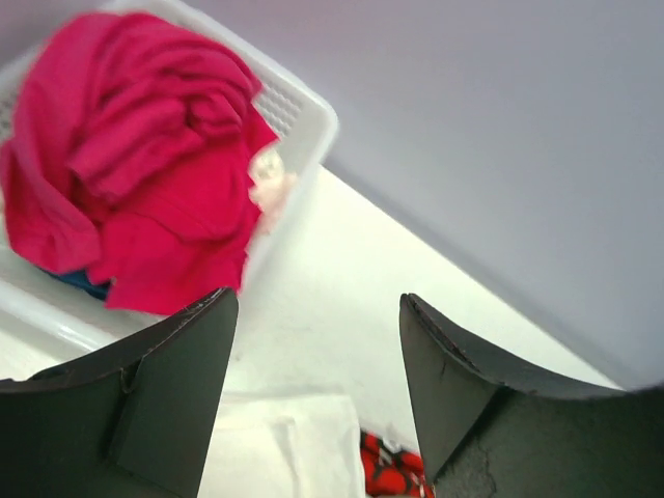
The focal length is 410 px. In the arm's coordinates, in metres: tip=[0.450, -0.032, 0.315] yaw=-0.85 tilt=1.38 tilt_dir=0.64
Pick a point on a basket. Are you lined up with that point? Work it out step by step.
Basket: pixel (39, 305)
Going straight down, the gripper lands at: (198, 398)
Gap right in the image ≈ -0.130 m
Gap up in the image ≈ 0.040 m
Image right, in the arm's axes = (cos(yaw), sin(yaw)) = (cos(-0.85), sin(-0.85)) = (0.660, -0.751)
Image up, in the arm's axes = (-sin(yaw), cos(yaw)) = (0.751, 0.660)
Move = gap right * image right + gap up * image up = -0.130 * (0.660, -0.751) + 0.040 * (0.751, 0.660) = (-0.056, 0.124) m
Goal = tip + move = (0.450, -0.032) + (-0.056, 0.124) = (0.394, 0.092) m
Distance to move = sqrt((-0.056)^2 + 0.124^2) = 0.136 m
Lined up (within 0.02 m)? 0.136 >= 0.02, so no
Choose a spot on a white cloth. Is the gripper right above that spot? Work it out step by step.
White cloth: pixel (280, 446)
Going straight down, the gripper lands at: (198, 398)
Gap right in the image ≈ 0.086 m
Gap up in the image ≈ -0.040 m
Image right, in the arm's axes = (cos(yaw), sin(yaw)) = (cos(-0.85), sin(-0.85)) = (0.660, -0.751)
Image up, in the arm's axes = (-sin(yaw), cos(yaw)) = (0.751, 0.660)
Move = gap right * image right + gap up * image up = 0.086 * (0.660, -0.751) + (-0.040) * (0.751, 0.660) = (0.027, -0.091) m
Goal = tip + move = (0.450, -0.032) + (0.027, -0.091) = (0.477, -0.123) m
Distance to move = sqrt(0.027^2 + (-0.091)^2) = 0.095 m
Lined up (within 0.02 m)? 0.095 >= 0.02, so no
